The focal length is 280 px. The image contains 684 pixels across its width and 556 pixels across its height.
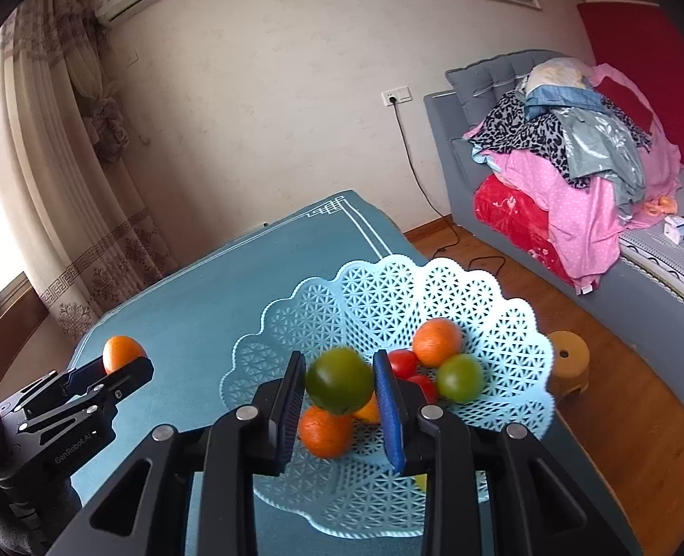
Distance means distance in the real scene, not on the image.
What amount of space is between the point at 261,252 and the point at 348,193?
235mm

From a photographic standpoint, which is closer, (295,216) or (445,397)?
(445,397)

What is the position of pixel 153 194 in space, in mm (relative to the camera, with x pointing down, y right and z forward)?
(-477, -1055, 1289)

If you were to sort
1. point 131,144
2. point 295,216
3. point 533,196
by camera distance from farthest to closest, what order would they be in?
point 131,144
point 533,196
point 295,216

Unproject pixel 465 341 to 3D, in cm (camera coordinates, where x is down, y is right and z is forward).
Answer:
(4.9, 9.7, 20.4)

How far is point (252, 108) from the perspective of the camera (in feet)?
4.08

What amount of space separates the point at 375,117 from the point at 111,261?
58.01 inches

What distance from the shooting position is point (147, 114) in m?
1.07

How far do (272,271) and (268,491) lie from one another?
0.35 m

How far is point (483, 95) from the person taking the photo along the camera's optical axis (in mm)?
1189

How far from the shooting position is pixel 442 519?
0.127 feet

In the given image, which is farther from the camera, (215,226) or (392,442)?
(215,226)

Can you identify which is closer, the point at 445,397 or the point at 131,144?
the point at 445,397

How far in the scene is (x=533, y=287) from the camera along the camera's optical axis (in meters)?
1.10

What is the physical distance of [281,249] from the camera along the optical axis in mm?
485

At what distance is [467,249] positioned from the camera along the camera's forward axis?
4.966ft

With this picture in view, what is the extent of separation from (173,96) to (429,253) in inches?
67.36

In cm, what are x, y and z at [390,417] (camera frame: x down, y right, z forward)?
(4.3, 1.5, 7.9)

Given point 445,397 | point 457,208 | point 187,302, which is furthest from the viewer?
point 457,208

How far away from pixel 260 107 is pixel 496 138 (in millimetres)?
1217

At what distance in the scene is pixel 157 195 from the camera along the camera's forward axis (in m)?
1.30

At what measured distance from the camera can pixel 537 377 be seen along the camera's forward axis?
0.13 metres

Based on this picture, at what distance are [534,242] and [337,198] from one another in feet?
3.20
